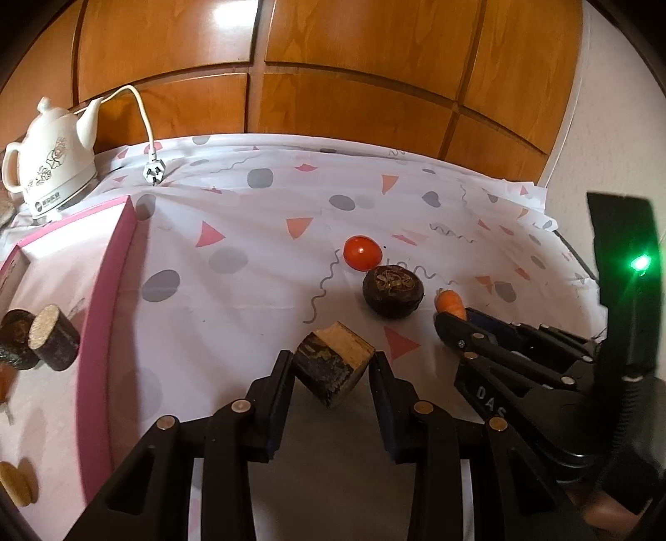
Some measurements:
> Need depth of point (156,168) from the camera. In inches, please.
Maybe 10.0 inches.
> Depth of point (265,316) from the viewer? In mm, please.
The depth is 152 millimeters.
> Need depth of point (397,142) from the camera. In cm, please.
It's about 42.3 centimeters away.
